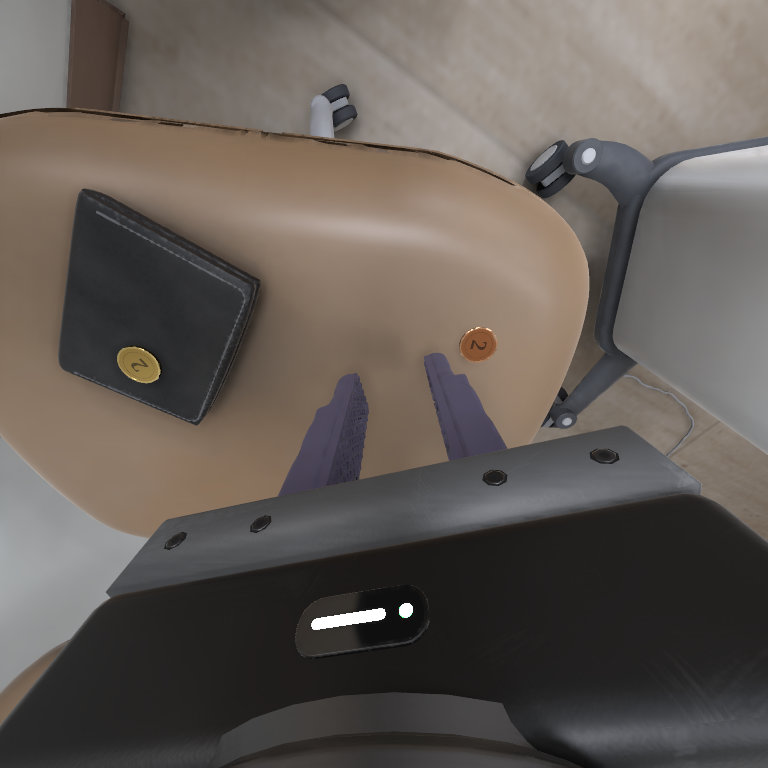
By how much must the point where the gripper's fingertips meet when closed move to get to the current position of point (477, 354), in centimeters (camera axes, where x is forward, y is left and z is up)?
(3.0, -5.5, 1.9)

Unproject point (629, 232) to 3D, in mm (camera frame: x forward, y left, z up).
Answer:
(578, -428, 264)

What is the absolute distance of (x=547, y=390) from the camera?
0.23m

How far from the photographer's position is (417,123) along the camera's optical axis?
603mm

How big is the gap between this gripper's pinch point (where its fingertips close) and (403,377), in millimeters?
44

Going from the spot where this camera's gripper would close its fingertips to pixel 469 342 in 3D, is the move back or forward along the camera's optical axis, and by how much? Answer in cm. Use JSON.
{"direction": "forward", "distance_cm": 2.6}

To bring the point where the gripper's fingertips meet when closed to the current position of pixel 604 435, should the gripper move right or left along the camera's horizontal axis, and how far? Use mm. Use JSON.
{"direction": "right", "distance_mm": 39}

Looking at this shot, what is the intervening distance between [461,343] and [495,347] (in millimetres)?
22

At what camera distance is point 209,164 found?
17.8 centimetres

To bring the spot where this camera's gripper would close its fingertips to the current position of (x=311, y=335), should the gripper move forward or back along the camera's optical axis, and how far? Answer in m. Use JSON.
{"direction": "forward", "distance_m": 0.028}

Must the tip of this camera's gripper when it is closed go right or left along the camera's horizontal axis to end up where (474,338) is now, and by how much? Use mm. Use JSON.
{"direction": "right", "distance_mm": 51}

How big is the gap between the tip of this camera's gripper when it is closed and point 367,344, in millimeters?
43

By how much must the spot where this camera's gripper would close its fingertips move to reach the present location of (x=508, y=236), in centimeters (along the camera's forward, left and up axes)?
(0.2, -6.4, 8.3)

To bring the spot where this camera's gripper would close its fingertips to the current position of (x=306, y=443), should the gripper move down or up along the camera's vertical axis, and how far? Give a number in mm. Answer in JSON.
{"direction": "down", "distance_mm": 22}

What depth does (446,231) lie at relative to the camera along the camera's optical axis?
184 millimetres

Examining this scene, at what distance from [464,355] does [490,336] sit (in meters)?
0.02

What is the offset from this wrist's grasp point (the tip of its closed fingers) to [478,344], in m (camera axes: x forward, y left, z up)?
(0.027, -0.054, 0.025)

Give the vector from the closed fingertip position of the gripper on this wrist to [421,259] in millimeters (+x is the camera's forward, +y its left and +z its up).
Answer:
(4, -15, 71)

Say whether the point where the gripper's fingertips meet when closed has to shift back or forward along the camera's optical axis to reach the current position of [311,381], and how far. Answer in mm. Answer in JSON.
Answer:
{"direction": "forward", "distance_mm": 46}

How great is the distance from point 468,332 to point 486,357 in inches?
0.87
